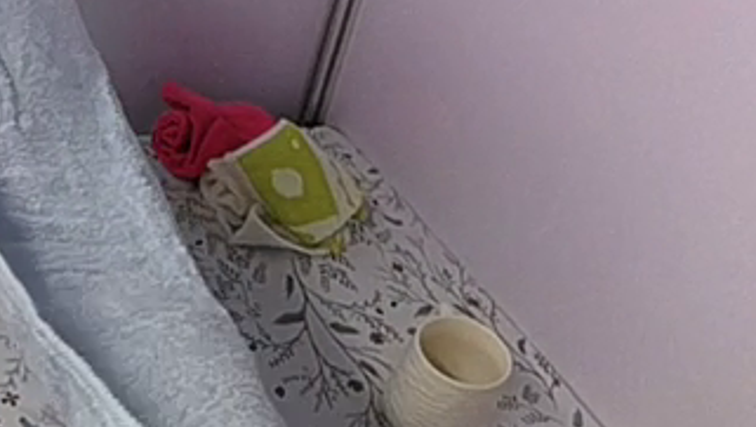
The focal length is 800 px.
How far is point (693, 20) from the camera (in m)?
0.647
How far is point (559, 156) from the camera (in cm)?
80.1
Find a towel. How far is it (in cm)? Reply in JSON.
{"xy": [196, 130], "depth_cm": 90.0}
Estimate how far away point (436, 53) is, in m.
0.940
